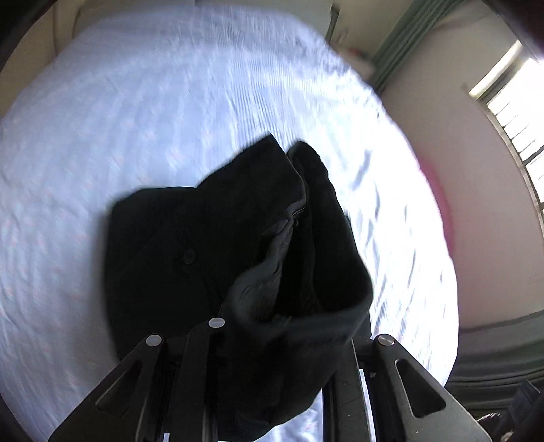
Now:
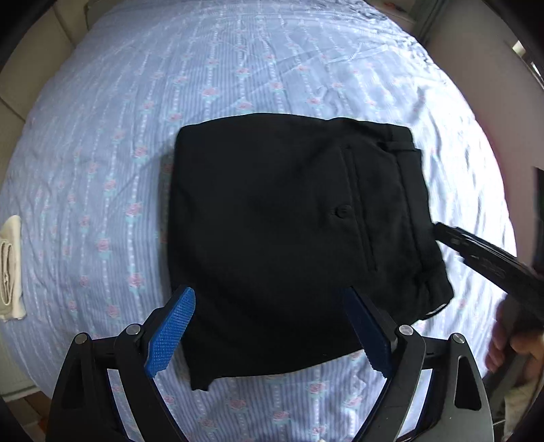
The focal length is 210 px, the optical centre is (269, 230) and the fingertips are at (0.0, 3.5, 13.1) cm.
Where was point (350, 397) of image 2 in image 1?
[305, 424]
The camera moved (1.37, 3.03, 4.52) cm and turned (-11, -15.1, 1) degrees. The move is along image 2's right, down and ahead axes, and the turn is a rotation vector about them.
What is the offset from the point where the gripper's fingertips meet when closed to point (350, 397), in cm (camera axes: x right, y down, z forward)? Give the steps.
In image 1: (305, 424)
Lens distortion: too large to triangulate
Depth ~ 18.6 cm
Right of the camera ~ 10.1 cm
Down from the camera ~ 21.0 cm
From the fingertips = (right, down, depth) - fingertips = (10.1, 21.0, 18.6) - (0.0, 3.5, 13.1) = (10.1, 17.5, 5.5) cm
Between the fingers? no
